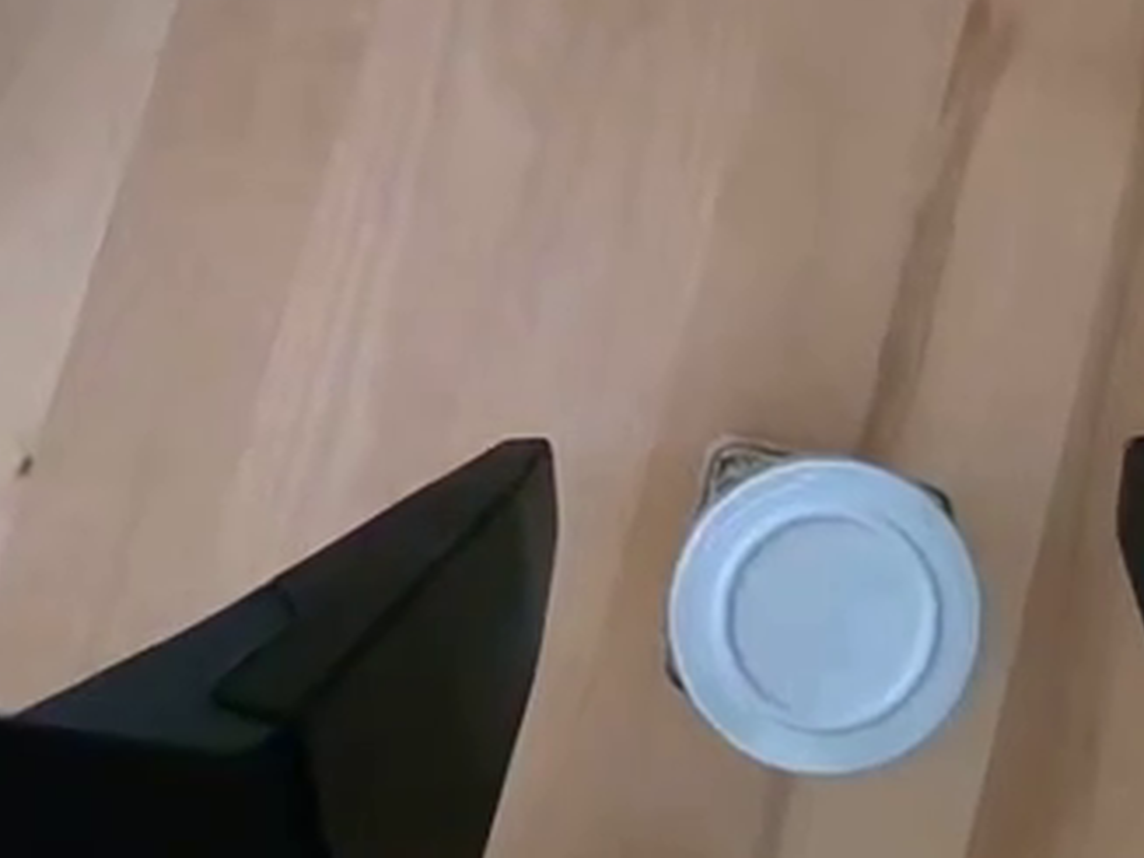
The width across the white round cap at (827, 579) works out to 0.04 m.
